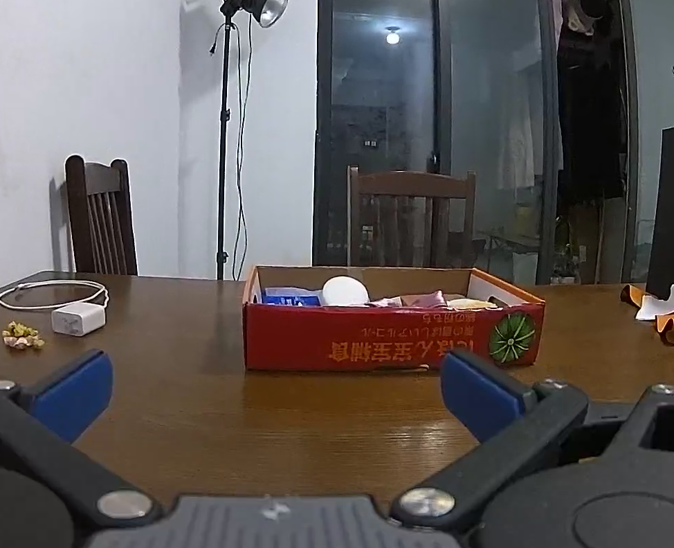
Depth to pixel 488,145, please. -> About 237 centimetres from the camera.
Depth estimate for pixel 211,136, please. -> Estimated at 212 centimetres.
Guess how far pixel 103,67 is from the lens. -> About 117 centimetres.
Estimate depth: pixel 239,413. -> About 42 centimetres from the camera.
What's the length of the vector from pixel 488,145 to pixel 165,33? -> 155 centimetres
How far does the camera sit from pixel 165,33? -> Roughly 174 centimetres.
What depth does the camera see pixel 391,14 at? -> About 222 centimetres from the camera.
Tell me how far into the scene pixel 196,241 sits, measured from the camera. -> The camera is 220 centimetres from pixel 196,241.
